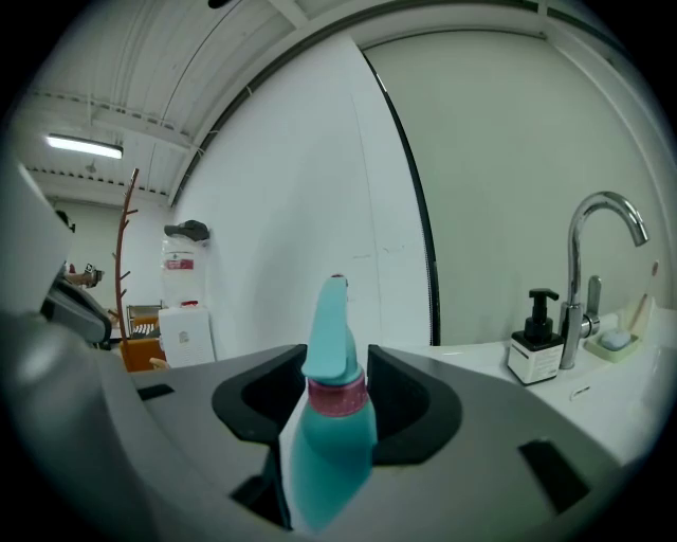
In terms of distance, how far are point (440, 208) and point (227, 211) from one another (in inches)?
36.75

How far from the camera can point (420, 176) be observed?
1.296ft

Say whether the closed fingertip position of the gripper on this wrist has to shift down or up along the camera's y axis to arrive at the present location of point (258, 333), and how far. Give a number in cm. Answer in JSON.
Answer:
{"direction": "down", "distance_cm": 18.8}

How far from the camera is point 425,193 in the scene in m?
0.391

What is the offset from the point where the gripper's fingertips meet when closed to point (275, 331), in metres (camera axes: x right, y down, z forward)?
(-0.199, 0.154, 0.372)

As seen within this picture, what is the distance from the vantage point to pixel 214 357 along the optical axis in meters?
0.737

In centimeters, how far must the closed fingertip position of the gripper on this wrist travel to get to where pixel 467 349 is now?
29.7

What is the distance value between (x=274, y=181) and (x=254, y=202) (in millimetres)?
132

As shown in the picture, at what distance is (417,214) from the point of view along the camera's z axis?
301 millimetres

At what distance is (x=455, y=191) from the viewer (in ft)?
1.161

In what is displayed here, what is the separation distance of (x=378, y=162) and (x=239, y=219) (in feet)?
2.041

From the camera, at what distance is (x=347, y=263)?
368 millimetres

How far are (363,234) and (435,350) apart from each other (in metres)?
0.285

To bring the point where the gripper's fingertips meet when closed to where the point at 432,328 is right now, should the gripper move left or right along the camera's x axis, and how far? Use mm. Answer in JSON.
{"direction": "right", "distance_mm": 191}

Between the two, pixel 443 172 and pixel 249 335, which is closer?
pixel 443 172

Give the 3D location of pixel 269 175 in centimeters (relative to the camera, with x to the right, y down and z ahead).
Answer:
(-27.9, -37.1, 55.6)

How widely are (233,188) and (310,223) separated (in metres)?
0.638

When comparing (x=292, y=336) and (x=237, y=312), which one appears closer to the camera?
(x=292, y=336)

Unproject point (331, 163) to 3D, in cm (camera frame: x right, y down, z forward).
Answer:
(-2.1, -30.2, 41.2)

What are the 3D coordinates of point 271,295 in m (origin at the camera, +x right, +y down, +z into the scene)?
(-0.221, 0.091, 0.495)

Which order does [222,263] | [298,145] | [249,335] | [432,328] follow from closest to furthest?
[432,328]
[298,145]
[249,335]
[222,263]

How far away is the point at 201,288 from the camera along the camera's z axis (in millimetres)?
795

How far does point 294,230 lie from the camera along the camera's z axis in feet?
1.505

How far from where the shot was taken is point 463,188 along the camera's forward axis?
343 mm

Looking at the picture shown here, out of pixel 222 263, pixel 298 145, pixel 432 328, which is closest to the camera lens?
pixel 432 328

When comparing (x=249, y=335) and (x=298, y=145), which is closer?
(x=298, y=145)

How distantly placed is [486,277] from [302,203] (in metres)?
0.542
